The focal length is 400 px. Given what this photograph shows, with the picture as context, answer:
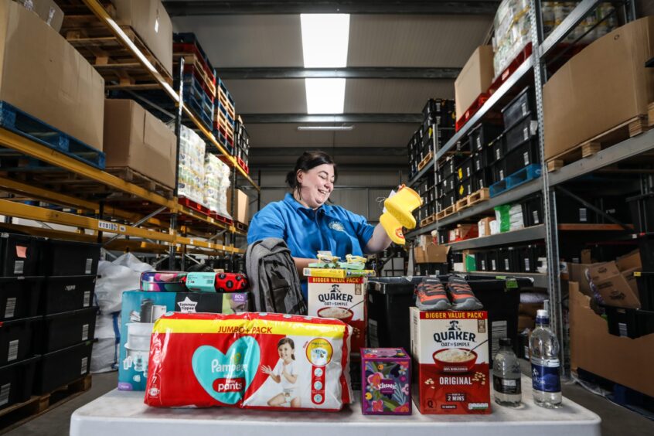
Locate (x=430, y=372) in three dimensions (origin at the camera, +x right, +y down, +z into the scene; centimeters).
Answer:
(28, 41, 105)

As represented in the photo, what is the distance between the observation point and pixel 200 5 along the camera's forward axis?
6465mm

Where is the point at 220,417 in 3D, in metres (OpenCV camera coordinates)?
(-0.27, 0.50, 1.00)

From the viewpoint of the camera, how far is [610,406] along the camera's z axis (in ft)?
9.37

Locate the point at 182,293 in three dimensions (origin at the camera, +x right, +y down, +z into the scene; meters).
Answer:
(-0.45, 0.24, 1.24)

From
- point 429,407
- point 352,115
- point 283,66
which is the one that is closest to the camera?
point 429,407

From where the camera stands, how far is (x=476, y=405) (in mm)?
1034

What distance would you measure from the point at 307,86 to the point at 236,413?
8888 mm

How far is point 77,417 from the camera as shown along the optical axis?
979 millimetres

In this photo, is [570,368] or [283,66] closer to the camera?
[570,368]

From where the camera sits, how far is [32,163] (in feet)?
10.2

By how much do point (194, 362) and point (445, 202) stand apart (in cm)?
688

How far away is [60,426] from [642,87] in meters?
4.48

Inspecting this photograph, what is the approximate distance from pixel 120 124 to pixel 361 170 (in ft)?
37.8

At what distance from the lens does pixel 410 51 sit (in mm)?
7855

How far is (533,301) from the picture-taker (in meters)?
4.46

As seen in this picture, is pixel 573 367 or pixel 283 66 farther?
pixel 283 66

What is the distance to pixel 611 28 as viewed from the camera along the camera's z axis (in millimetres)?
3875

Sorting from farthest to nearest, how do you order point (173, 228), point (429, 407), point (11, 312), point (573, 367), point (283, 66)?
1. point (283, 66)
2. point (173, 228)
3. point (573, 367)
4. point (11, 312)
5. point (429, 407)

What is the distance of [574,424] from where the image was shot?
956 millimetres

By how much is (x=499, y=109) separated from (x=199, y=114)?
13.9ft

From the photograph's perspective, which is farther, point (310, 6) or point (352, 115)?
point (352, 115)

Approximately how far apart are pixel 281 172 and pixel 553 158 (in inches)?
462
